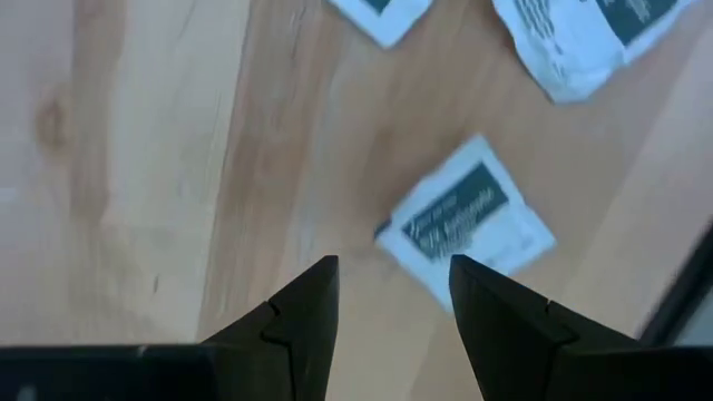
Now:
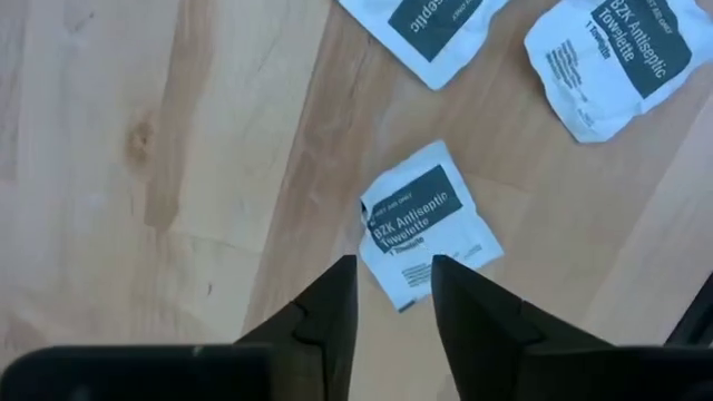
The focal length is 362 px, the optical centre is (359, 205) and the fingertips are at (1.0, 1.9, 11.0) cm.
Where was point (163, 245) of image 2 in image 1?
[96, 239]
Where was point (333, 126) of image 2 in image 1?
[275, 97]
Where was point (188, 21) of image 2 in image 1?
out of view
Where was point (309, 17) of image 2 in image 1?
out of view
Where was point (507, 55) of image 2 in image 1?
[470, 2]
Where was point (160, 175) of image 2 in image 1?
[82, 161]
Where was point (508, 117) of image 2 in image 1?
[474, 75]
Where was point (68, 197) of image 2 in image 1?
out of view
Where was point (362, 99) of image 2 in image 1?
[306, 63]
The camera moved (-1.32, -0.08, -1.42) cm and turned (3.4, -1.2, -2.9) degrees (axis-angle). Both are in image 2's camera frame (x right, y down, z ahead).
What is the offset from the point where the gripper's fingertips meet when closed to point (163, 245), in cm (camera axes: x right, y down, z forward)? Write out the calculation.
Same point in image 1: (96, 239)
Lens distortion: small
With the camera's turn undone = (96, 239) rotated by (-3.4, 1.2, 2.9) degrees = (104, 247)
Parallax in x = 104 - 163 = -59 px
Pixels from centre = 104 - 359 = -255 px
Depth = (focal length * move right - pixels from centre * move ahead) / parallax = (362 * (-1.32) - (-255) * (-1.42)) / (-59) = (-477.84 - 362.1) / (-59) = -839.94 / (-59) = 14.2 cm
Right of the camera = (x - centre x) * depth / focal length = (163 - 359) * 14.2 / 362 = -7.7 cm
Down from the camera = (y - centre y) * depth / focal length = (245 - 205) * 14.2 / 362 = 1.6 cm
From the fingertips = (right, down, depth) - fingertips = (-7.7, 1.6, 14.2) - (1.0, 1.9, 11.0) = (-8.7, -0.3, 3.2) cm
Would the fingertips close on that exact spot? no
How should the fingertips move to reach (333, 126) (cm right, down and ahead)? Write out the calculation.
Same point in image 1: (275, 97)
Lens distortion: small
With the camera's turn undone = (275, 97) rotated by (-3.4, 1.2, 2.9) degrees = (289, 117)
Parallax in x = 289 - 333 = -44 px
Pixels from centre = 289 - 359 = -70 px
Depth = (focal length * move right - pixels from centre * move ahead) / parallax = (362 * (-1.32) - (-70) * (-1.42)) / (-44) = (-477.84 - 99.4) / (-44) = -577.24 / (-44) = 13.1 cm
Right of the camera = (x - centre x) * depth / focal length = (333 - 359) * 13.1 / 362 = -0.9 cm
Down from the camera = (y - centre y) * depth / focal length = (126 - 205) * 13.1 / 362 = -2.9 cm
From the fingertips = (right, down, depth) - fingertips = (-0.9, -2.9, 13.1) - (1.0, 1.9, 11.0) = (-1.9, -4.8, 2.1) cm
Would the fingertips close on that exact spot? no
